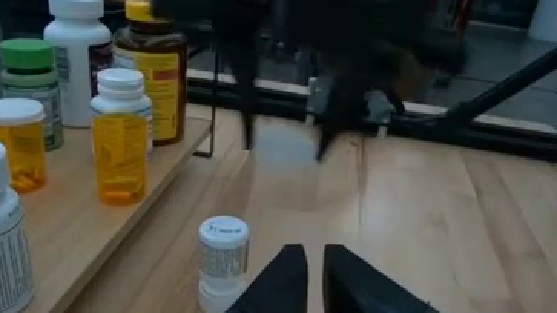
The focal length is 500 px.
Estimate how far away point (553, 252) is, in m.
0.493
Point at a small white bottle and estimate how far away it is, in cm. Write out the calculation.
Pixel: (223, 261)
Opposite edges: (200, 266), (246, 266)
Apparent span = 246 - 200 = 46 px
True span ~ 3.2 cm
Depth = focal length * true span / apparent span = 500 * 3.2 / 46 = 34.8 cm
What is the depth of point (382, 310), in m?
0.074
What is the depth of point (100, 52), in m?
0.499
